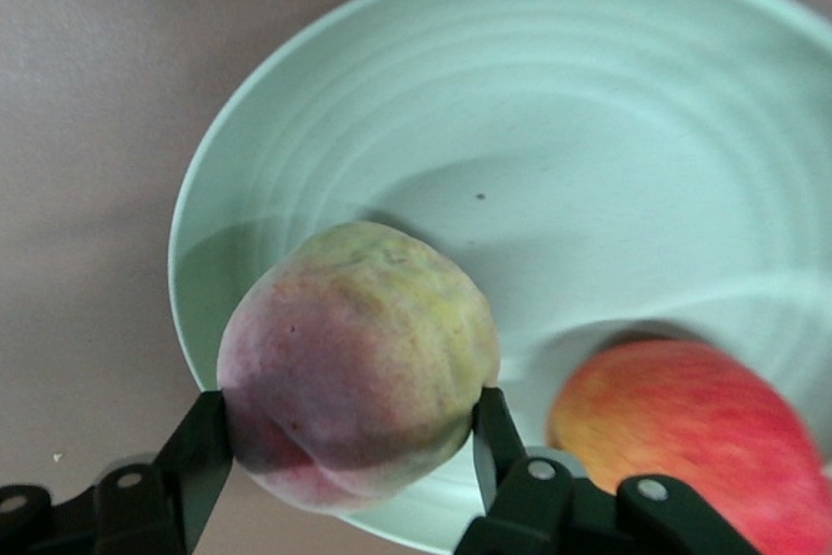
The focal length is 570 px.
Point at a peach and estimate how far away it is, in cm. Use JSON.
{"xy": [360, 350], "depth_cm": 12.8}
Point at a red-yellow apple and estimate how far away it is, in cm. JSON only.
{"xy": [671, 408], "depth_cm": 16.3}
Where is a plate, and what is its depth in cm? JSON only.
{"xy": [615, 132], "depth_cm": 16.9}
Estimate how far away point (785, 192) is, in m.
0.167
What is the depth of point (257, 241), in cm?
20.0
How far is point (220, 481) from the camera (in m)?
0.146
